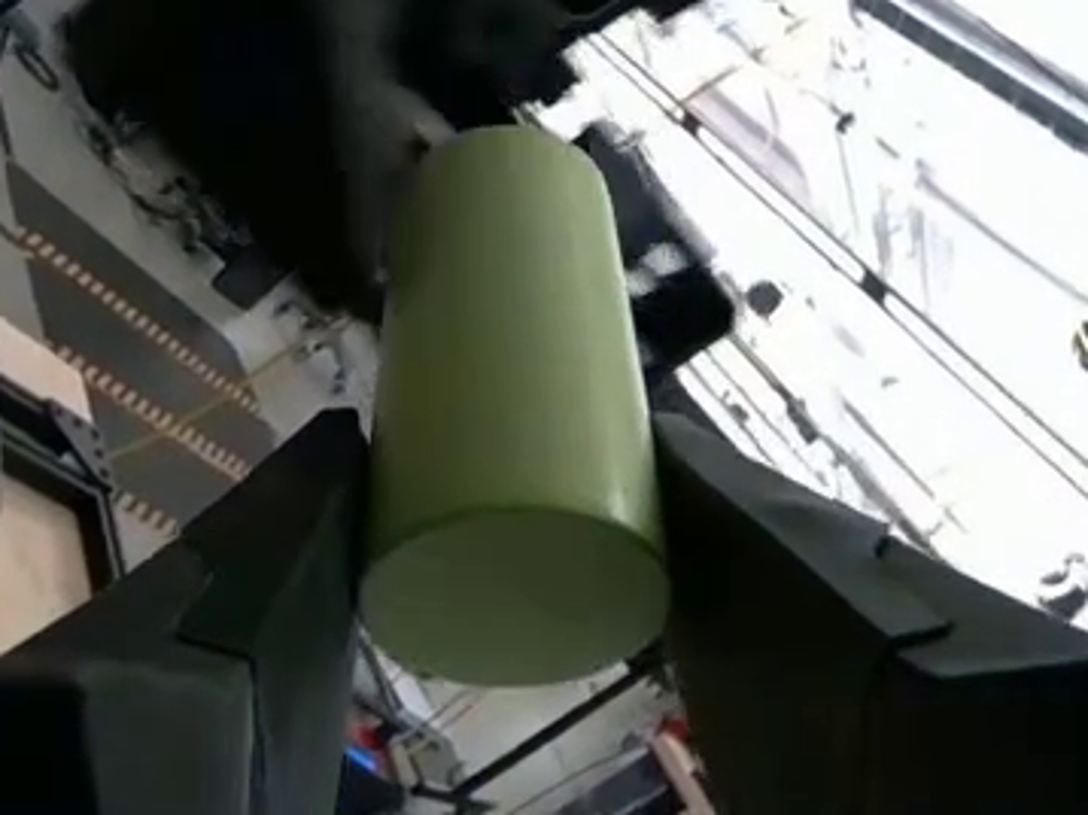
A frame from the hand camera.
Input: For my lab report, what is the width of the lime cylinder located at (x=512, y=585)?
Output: Around 1.1in across.
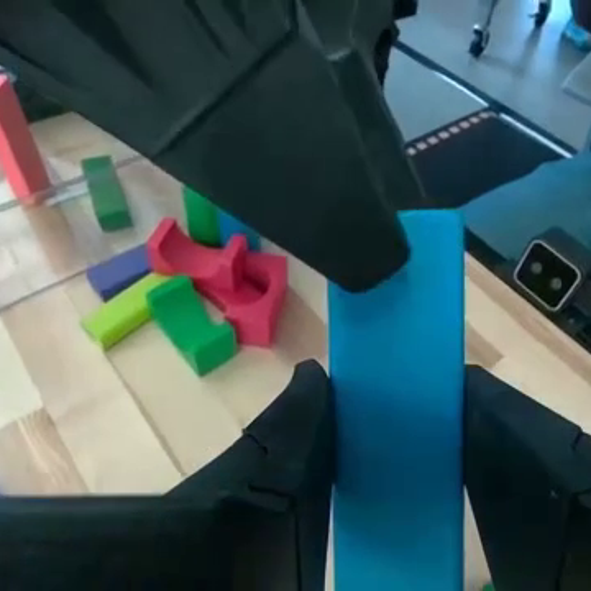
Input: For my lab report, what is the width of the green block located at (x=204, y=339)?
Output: Around 1.1in across.
